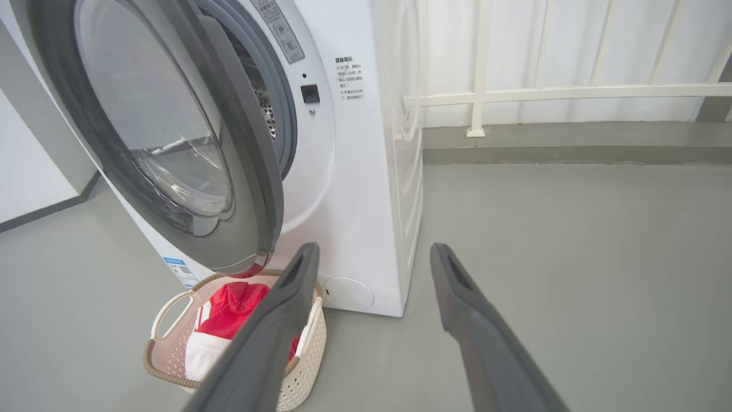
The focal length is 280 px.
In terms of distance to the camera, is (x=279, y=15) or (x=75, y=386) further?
(x=75, y=386)

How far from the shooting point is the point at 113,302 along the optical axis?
0.696 meters

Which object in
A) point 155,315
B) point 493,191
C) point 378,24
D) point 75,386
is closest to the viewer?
point 378,24

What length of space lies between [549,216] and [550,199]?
0.083m

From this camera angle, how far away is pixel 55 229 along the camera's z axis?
1.081m

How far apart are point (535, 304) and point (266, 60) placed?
598 mm

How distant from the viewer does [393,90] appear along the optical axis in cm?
35.7

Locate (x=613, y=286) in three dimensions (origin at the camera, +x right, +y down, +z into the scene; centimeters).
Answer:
(47.8, 15.9, 52.2)

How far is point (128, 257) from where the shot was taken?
0.851 meters

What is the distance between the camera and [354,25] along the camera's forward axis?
0.277 m

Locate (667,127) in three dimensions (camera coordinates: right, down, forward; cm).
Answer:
(103.4, -26.4, 91.0)

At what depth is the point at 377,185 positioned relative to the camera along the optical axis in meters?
0.370

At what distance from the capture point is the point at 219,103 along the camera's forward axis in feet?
0.769

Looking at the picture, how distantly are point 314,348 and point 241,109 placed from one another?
1.246 ft

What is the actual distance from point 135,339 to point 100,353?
72 millimetres

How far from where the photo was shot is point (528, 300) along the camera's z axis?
53.0 centimetres

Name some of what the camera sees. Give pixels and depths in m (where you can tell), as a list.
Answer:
- white railing (572, 92): 0.890 m
- white washing machine (354, 189): 0.384 m
- basket (172, 304)
- clothes (231, 309): 0.436 m

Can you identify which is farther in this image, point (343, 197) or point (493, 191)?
point (493, 191)
